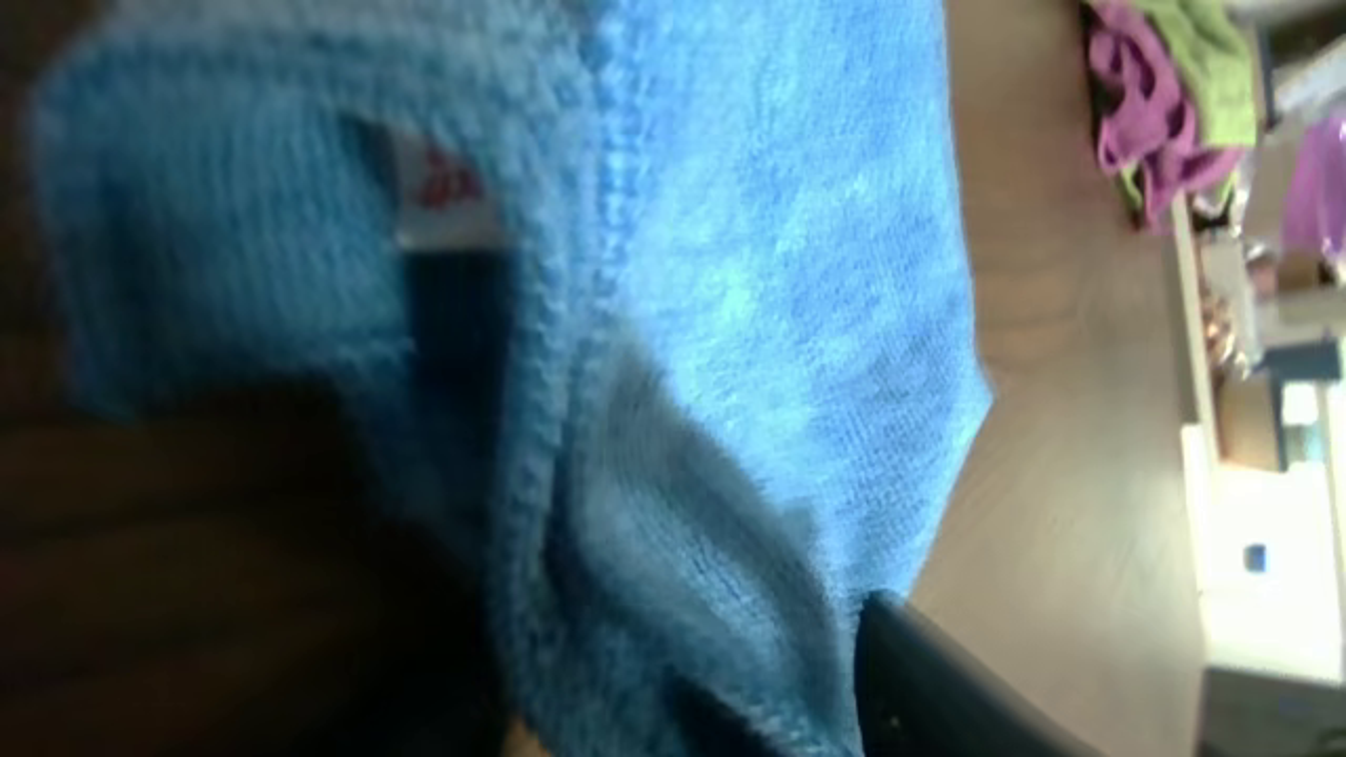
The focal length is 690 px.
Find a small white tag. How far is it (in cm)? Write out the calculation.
Pixel: (446, 211)
Opposite edges: (445, 152), (452, 251)
Size in pixels = sqrt((452 - 445)**2 + (251 - 152)**2) = 99 px
Real size ~ 1.0 cm
Distance from the camera = focal length * real size / size in pixels = 690 * 1.0 / 99 = 7.0 cm
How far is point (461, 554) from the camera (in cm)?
8.9
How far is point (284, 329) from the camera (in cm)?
7.2
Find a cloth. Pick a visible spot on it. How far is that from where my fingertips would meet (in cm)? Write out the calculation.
Where the fingertips would meet: pixel (672, 621), depth ~ 9.5 cm
Cloth: pixel (1151, 154), depth ~ 56.8 cm
Forward = object depth - fingertip depth = 56.8 - 9.5 = 47.3 cm
Right of the fingertips ~ 39.8 cm
Down from the fingertips ~ -22.3 cm
Total distance = sqrt(forward**2 + right**2 + down**2) = sqrt(47.3**2 + 39.8**2 + (-22.3)**2) = 65.7 cm
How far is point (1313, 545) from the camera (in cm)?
280.8
